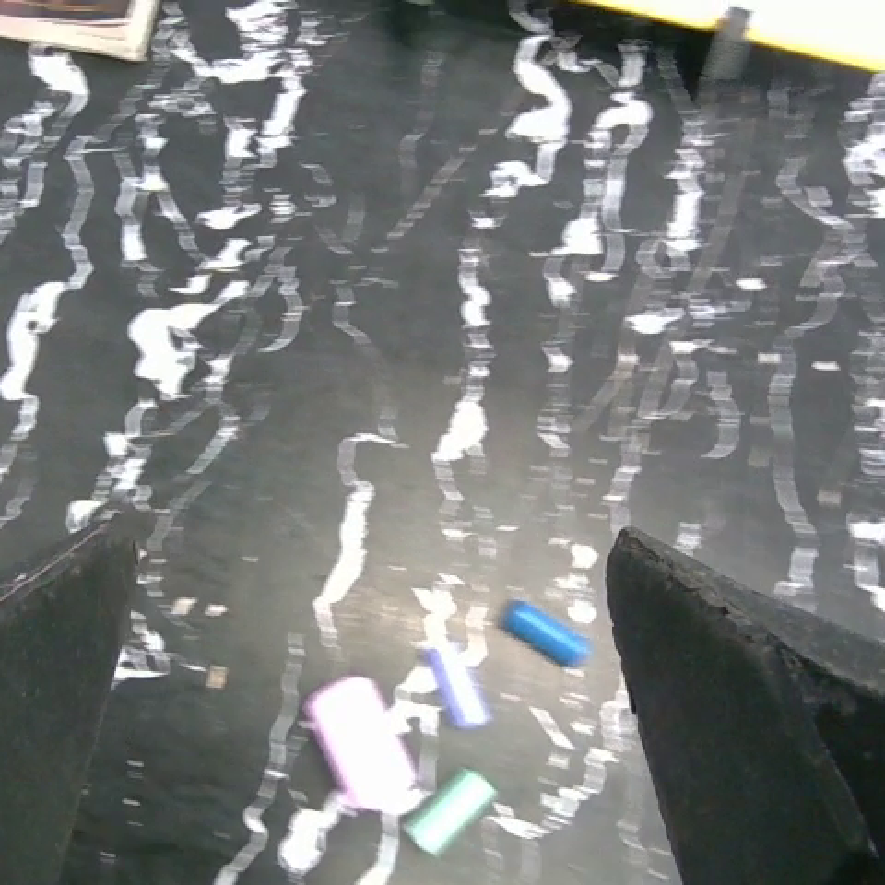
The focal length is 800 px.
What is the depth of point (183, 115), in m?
0.35
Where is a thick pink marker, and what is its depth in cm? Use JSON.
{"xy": [343, 708], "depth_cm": 27.0}
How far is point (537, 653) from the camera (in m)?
0.30
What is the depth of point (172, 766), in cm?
27.3
